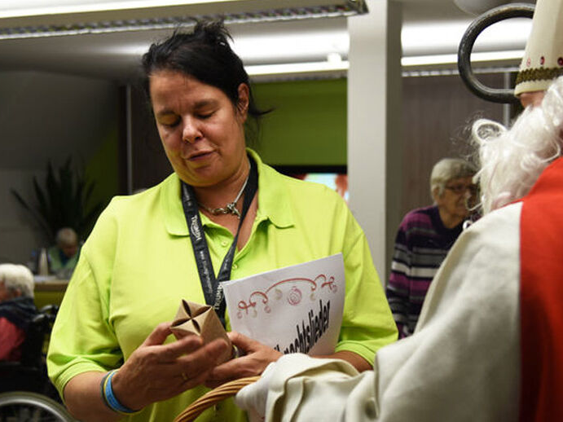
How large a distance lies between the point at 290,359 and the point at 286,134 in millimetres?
9560

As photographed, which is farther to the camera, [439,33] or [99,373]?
[439,33]

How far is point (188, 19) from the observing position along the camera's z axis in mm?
4603

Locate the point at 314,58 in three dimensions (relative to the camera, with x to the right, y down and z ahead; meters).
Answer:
(0.31, -1.47, 8.31)

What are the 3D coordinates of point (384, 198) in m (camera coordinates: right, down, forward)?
(0.60, -0.07, 5.02)

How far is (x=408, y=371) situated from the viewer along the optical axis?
0.85 m

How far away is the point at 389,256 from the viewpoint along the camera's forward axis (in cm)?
516

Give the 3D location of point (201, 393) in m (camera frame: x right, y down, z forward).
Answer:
(-0.14, 0.31, 1.49)

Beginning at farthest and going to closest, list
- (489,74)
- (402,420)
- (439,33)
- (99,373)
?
(489,74) > (439,33) > (99,373) > (402,420)

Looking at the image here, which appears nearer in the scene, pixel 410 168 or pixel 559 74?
pixel 559 74

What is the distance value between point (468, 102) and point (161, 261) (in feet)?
26.5

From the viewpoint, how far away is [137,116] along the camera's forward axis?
10991 millimetres

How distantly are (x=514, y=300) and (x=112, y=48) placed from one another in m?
7.39

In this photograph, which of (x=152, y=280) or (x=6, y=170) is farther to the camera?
(x=6, y=170)

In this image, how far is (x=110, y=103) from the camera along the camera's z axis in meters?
11.1

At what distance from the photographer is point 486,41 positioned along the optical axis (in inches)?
278

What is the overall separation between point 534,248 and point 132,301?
832 millimetres

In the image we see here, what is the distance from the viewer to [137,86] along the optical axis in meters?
1.79

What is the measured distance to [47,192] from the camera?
10643mm

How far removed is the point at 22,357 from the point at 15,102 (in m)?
5.81

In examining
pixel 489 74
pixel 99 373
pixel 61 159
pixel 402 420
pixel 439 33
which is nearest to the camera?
pixel 402 420

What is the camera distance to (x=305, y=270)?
4.59 feet

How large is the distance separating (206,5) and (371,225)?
1.61 meters
